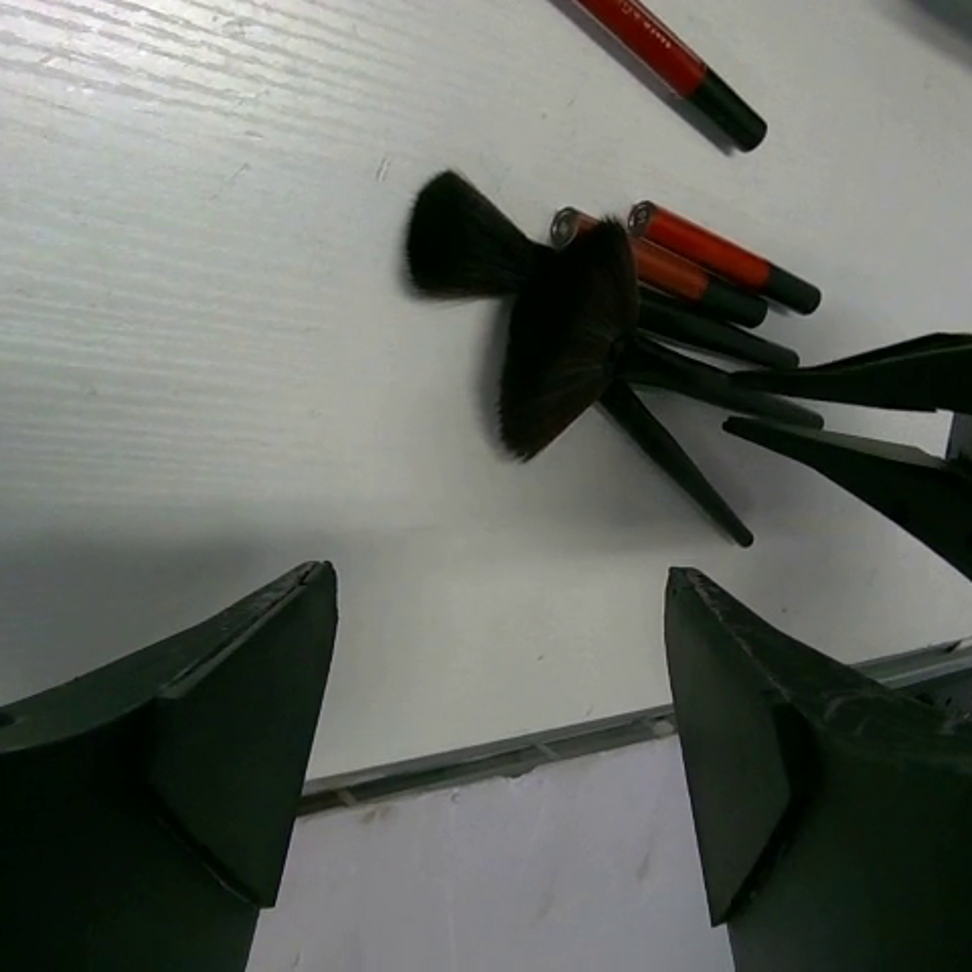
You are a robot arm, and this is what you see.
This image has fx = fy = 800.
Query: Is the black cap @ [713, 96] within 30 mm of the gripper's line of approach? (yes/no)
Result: no
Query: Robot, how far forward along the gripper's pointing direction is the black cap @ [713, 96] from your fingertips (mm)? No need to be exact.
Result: 193 mm
